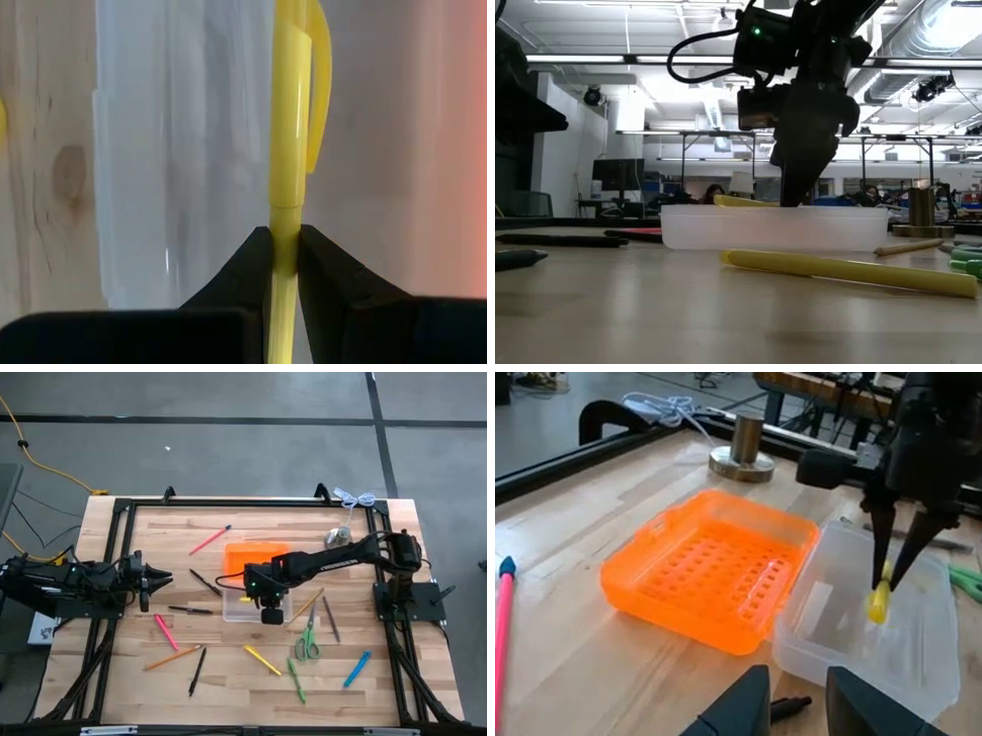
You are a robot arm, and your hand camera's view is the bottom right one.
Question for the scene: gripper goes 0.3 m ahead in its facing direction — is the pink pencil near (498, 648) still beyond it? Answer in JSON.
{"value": false}

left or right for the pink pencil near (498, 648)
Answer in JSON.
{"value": "left"}

